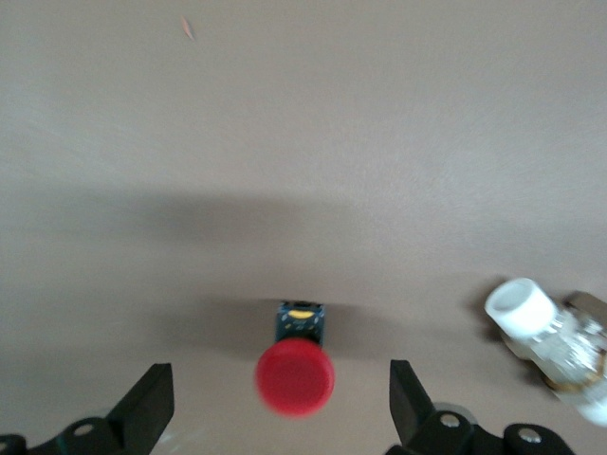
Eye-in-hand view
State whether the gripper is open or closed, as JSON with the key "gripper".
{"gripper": "open"}
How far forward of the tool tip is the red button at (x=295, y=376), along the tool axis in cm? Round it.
That'd be 1 centimetre.
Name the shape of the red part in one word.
Round
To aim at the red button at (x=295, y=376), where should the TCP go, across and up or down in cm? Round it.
0 centimetres right and 1 centimetre down.
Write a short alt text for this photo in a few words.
Robot gripper near items on a beige surface
